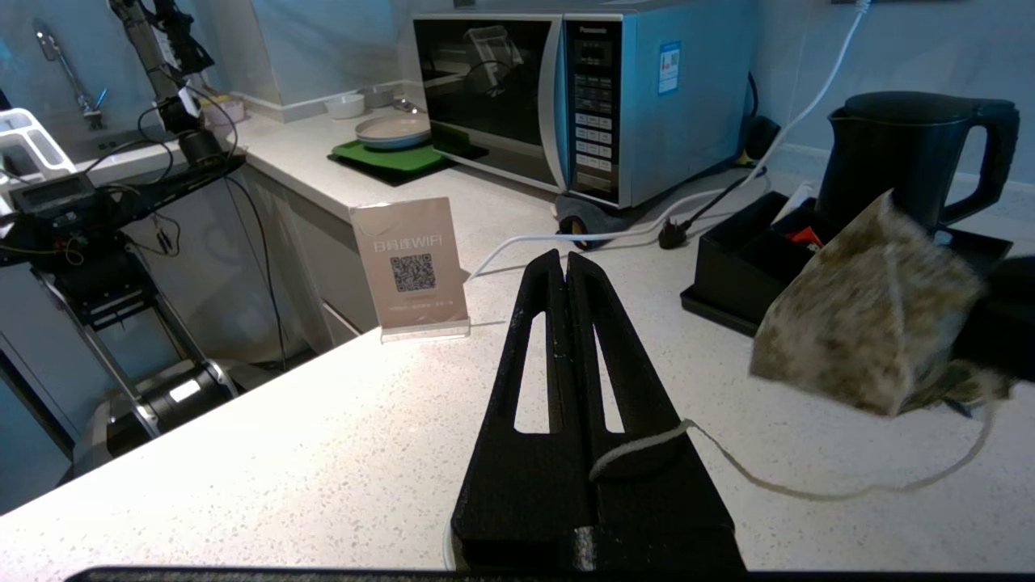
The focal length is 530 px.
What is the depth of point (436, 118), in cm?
99.6
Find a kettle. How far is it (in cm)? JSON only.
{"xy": [900, 128], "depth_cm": 53.1}
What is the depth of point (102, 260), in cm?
109.5
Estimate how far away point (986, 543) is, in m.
0.353
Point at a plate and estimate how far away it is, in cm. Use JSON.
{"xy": [393, 132], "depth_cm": 117.2}
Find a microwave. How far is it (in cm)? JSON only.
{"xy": [587, 91], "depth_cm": 71.0}
